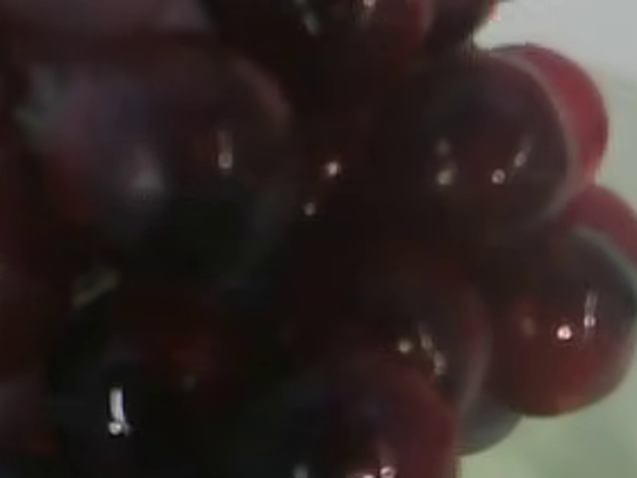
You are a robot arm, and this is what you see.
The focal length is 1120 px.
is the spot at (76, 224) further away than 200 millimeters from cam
No.
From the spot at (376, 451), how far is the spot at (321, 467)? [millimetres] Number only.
4
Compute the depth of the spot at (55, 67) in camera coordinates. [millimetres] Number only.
93
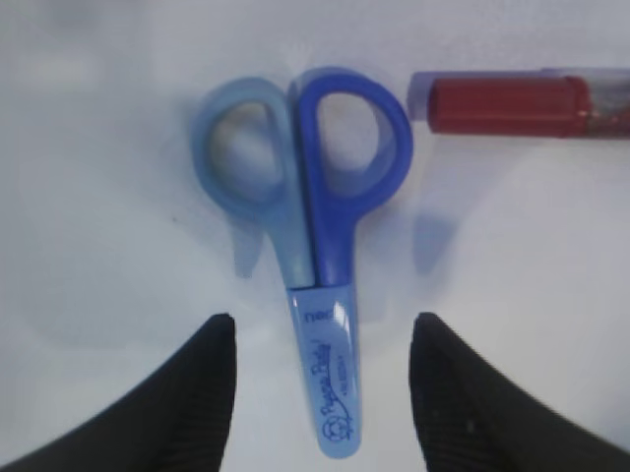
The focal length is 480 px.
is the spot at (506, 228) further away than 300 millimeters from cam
No.
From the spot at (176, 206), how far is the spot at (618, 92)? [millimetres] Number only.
108
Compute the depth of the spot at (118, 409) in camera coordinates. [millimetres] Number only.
77
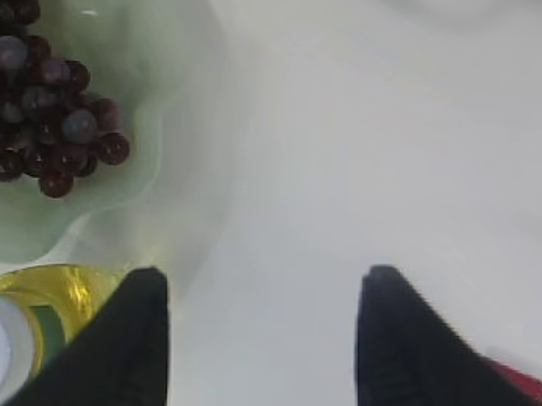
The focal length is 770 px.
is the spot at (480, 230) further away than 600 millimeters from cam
No.
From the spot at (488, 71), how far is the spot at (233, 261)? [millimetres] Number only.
194
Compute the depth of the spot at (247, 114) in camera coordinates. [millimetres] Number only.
472
